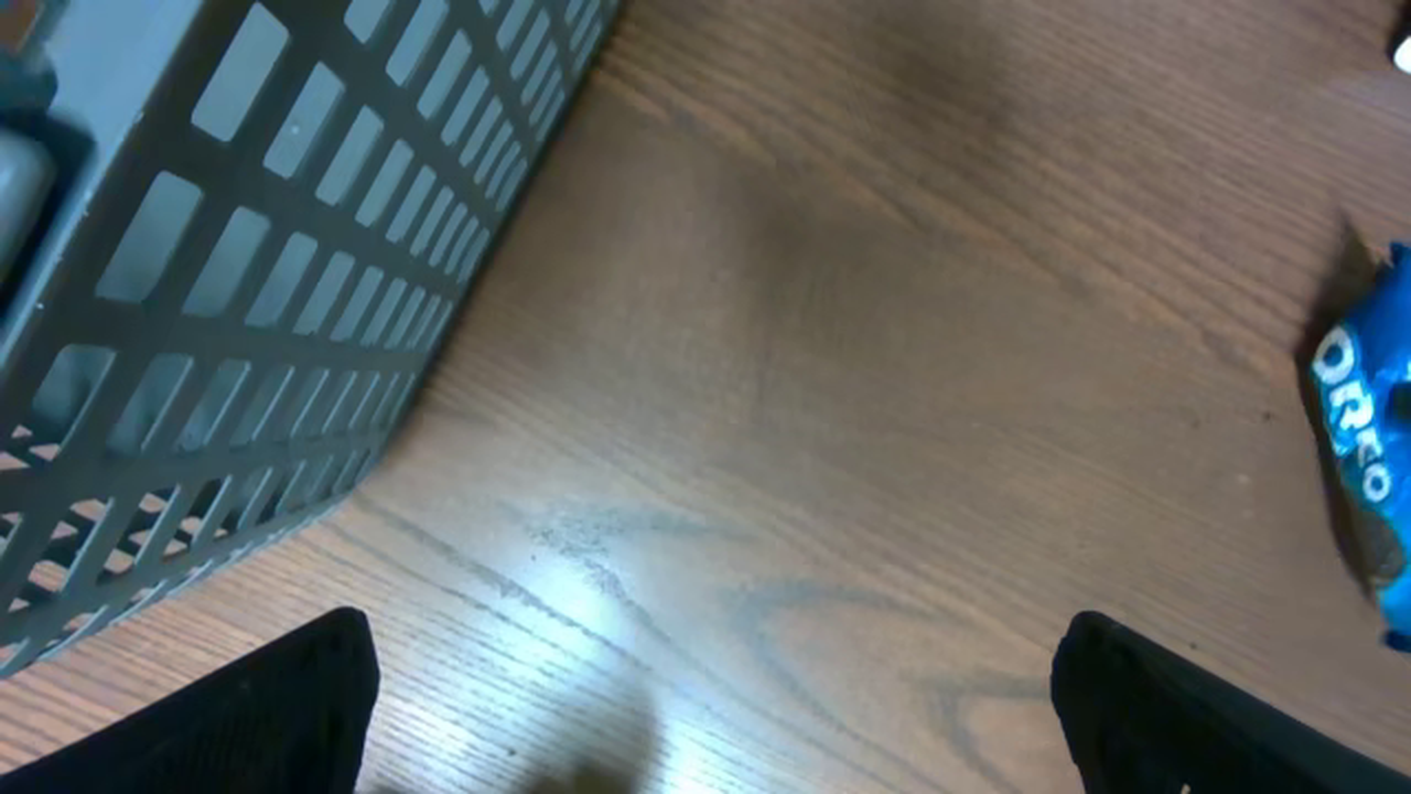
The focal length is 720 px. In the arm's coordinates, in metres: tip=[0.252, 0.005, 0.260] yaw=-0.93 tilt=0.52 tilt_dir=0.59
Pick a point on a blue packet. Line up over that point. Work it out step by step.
Blue packet: pixel (1359, 365)
Where the gripper would land: (691, 496)
Gap right in the picture ≈ 0.324 m
Gap up in the picture ≈ 0.070 m
Picture right, in the arm's axes = (cos(yaw), sin(yaw)) = (cos(-0.93), sin(-0.93)) = (0.598, -0.802)
Picture up, in the arm's axes = (-sin(yaw), cos(yaw)) = (0.802, 0.598)
Move = gap right · picture right + gap up · picture up = 0.324 · (0.598, -0.802) + 0.070 · (0.802, 0.598) = (0.250, -0.218) m
Target = tip + move = (0.252, 0.005) + (0.250, -0.218) = (0.502, -0.213) m
Length of the move = √(0.250² + (-0.218)²) = 0.332 m
Lined up before the move (within 0.02 m)? 0.332 ≥ 0.02, so no
